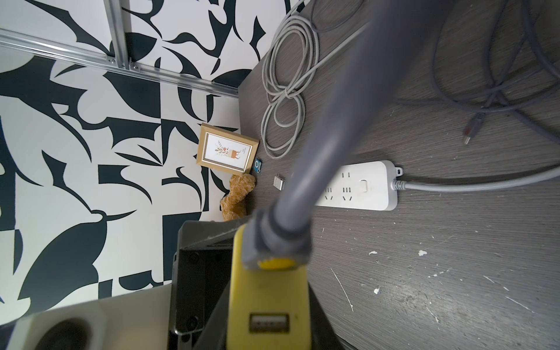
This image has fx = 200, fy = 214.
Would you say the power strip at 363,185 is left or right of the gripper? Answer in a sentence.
With respect to the fingers, the power strip at 363,185 is located on the right.

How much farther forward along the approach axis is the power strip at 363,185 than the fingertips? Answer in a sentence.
The approach-axis offset between the TCP and the power strip at 363,185 is 8.8 inches.

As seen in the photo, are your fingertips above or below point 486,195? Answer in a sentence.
In the photo, the fingertips are below point 486,195.

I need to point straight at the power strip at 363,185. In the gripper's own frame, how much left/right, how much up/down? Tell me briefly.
Shift 6.1 inches right and 2.7 inches down.

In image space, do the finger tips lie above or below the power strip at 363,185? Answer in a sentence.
In the photo, the finger tips are below the power strip at 363,185.

